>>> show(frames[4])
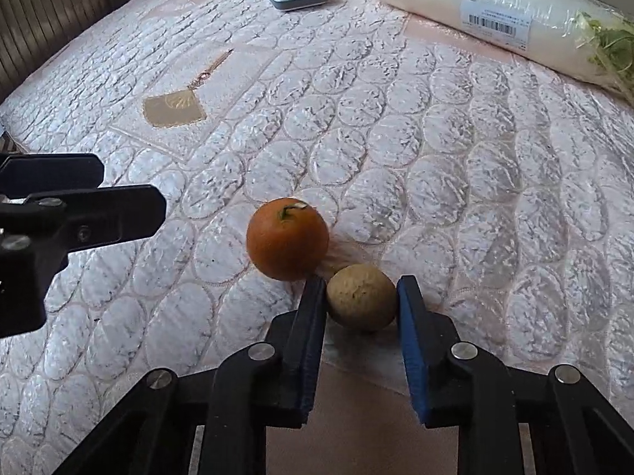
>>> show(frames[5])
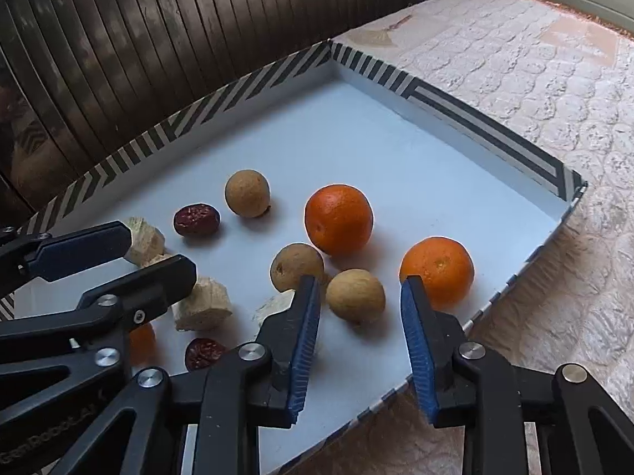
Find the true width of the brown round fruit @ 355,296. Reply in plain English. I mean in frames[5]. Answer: My estimate is 2.5 centimetres.
